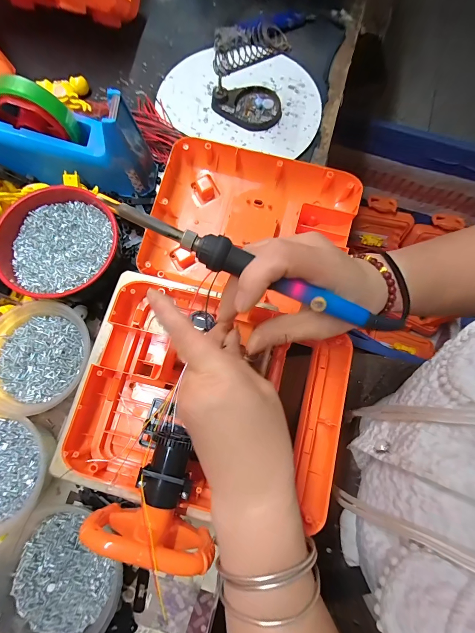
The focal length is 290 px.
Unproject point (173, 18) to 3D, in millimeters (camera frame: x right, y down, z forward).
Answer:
(-104, -474, 493)

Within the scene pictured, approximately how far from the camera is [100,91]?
1.454ft

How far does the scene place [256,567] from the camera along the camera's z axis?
0.526ft

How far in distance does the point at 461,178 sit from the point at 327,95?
2.251 feet

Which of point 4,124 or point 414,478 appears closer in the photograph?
point 414,478

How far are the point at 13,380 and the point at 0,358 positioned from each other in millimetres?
28

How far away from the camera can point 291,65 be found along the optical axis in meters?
0.464

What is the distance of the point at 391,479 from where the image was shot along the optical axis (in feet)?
0.760

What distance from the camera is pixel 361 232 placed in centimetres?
108.0

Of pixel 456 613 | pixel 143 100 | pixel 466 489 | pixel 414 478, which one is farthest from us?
pixel 143 100

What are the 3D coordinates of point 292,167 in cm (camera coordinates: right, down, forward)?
(6.4, -17.2, 35.6)

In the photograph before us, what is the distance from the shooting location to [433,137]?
832mm

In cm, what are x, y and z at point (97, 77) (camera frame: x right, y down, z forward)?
(-20.7, -34.5, 44.1)

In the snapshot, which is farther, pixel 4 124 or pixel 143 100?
pixel 143 100

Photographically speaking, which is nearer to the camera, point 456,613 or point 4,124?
point 456,613

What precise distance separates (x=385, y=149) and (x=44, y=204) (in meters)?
0.914

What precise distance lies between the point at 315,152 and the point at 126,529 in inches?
19.17

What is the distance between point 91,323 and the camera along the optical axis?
0.342 metres

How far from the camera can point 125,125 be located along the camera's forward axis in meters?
0.334

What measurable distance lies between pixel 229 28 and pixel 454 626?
0.676m

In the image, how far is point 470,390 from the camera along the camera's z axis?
206 millimetres

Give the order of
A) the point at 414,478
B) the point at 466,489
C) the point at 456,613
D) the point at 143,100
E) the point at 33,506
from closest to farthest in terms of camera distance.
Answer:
the point at 456,613, the point at 466,489, the point at 414,478, the point at 33,506, the point at 143,100

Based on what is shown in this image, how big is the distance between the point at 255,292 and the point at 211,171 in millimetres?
268
